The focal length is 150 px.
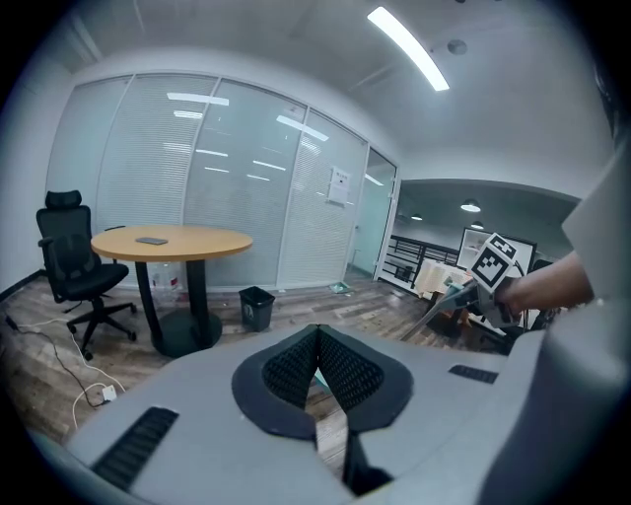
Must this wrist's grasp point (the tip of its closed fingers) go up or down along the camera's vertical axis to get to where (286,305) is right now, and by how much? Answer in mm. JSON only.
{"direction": "down", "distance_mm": 509}

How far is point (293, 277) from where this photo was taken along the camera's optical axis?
1923mm

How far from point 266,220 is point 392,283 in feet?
8.37

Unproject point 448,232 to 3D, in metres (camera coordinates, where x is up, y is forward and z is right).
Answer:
(0.664, 3.767, 4.215)

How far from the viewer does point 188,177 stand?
1062 mm

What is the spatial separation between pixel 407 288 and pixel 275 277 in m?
2.36

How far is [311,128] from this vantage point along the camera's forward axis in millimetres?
1500

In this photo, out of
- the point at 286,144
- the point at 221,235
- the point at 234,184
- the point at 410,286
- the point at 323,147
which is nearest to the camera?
the point at 221,235

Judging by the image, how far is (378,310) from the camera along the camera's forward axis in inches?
68.32

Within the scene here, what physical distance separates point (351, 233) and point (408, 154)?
2.08m

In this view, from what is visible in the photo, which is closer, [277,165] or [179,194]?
[179,194]

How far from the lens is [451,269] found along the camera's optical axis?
47.48 inches

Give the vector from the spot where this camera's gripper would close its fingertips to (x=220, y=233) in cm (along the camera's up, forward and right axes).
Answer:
(20.3, 89.3, -71.2)

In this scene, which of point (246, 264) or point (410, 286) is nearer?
point (246, 264)

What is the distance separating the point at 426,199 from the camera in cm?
411.6

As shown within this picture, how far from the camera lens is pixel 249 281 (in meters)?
1.65

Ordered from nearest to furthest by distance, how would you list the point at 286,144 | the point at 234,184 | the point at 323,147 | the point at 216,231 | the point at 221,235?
the point at 221,235 → the point at 216,231 → the point at 234,184 → the point at 286,144 → the point at 323,147

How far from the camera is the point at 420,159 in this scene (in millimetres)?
2135

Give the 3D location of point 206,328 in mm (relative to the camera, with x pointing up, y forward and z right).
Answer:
(-503, 800, -716)

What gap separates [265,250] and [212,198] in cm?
77.6

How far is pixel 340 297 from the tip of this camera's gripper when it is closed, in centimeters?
194.4

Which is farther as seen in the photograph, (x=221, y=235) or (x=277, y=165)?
(x=277, y=165)

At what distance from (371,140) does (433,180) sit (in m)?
1.26

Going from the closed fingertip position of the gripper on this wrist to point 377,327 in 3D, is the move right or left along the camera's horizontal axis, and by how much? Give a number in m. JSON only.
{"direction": "right", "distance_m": 0.634}

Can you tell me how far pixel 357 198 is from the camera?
2130 mm

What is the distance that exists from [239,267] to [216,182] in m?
0.91

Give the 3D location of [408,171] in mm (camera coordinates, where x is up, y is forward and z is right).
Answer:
(1569, 2358, 1791)
